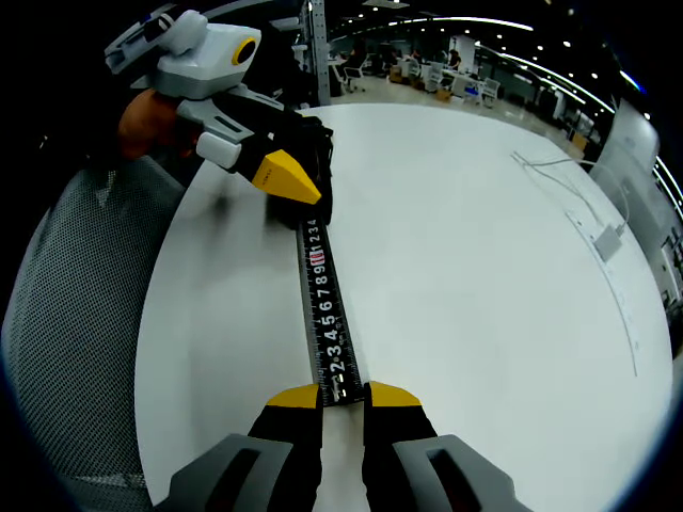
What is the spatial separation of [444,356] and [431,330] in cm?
2.0

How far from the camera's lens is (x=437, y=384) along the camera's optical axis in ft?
0.388

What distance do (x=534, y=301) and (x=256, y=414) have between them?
0.226 metres

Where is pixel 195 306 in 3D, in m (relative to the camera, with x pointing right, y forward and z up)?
(-0.122, 0.157, -0.028)

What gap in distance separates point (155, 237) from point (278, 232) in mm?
194

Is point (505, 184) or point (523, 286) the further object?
point (505, 184)

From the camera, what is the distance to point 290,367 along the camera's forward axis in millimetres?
131

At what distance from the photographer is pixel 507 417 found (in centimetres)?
9.7

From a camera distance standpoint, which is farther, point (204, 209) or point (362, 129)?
point (362, 129)

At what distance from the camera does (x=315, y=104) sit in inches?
31.04

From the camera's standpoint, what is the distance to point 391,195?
0.211m

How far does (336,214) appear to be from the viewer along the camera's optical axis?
0.661ft

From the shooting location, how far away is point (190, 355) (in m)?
0.134

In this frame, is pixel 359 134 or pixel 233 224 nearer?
pixel 233 224

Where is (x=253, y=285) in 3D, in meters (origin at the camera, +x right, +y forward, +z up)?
(-0.070, 0.165, -0.010)

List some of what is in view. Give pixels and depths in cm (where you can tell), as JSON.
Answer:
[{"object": "blade", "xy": [327, 308], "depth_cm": 12.8}, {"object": "gray mesh chair", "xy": [75, 320]}, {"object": "power strip", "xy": [607, 277]}]

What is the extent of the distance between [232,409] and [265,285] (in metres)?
0.095

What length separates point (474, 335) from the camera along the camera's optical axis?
0.433 feet
